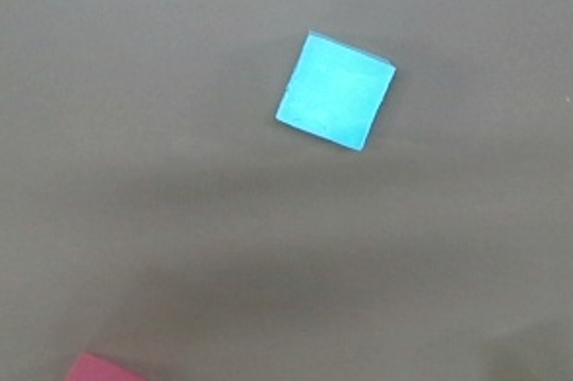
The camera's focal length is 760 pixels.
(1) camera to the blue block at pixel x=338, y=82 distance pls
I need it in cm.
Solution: The blue block at pixel x=338, y=82 lies at roughly 48.8 centimeters from the camera.
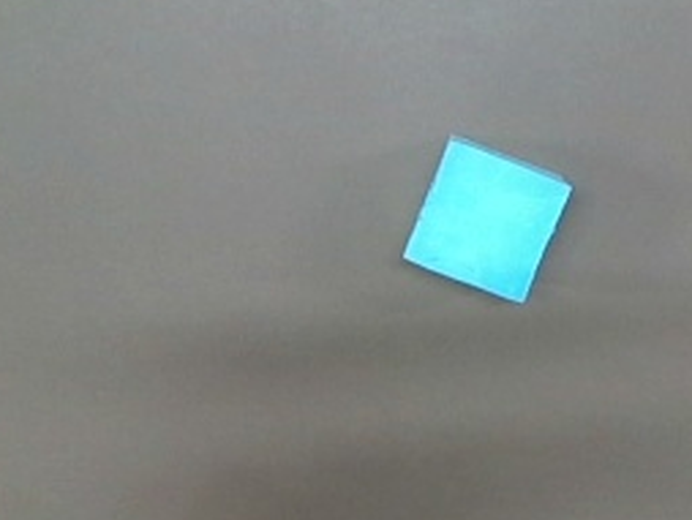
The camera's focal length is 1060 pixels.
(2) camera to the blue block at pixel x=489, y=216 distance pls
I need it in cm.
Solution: The blue block at pixel x=489, y=216 lies at roughly 49.0 centimeters from the camera.
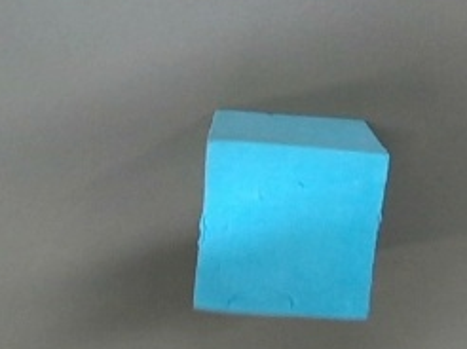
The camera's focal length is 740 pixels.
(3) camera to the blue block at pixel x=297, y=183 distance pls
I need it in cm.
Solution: The blue block at pixel x=297, y=183 lies at roughly 24.3 centimeters from the camera.
